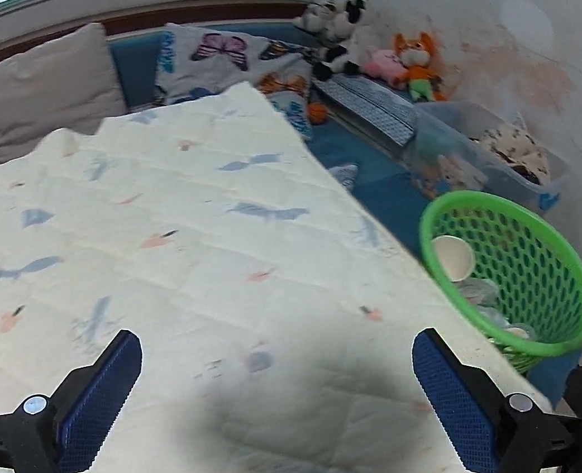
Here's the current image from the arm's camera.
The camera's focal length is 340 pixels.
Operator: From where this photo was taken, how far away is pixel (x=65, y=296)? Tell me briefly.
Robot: The estimated depth of pixel (x=65, y=296) from the camera is 10.6 in.
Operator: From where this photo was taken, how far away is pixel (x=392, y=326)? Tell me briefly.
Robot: The estimated depth of pixel (x=392, y=326) from the camera is 11.2 in.
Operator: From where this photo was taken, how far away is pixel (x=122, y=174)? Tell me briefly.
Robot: The estimated depth of pixel (x=122, y=174) from the camera is 16.4 in.
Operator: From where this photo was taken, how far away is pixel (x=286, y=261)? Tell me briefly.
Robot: The estimated depth of pixel (x=286, y=261) from the camera is 13.0 in.
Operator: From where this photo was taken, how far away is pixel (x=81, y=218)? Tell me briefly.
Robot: The estimated depth of pixel (x=81, y=218) from the camera is 13.7 in.
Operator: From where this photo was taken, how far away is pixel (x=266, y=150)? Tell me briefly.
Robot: The estimated depth of pixel (x=266, y=150) from the camera is 18.8 in.
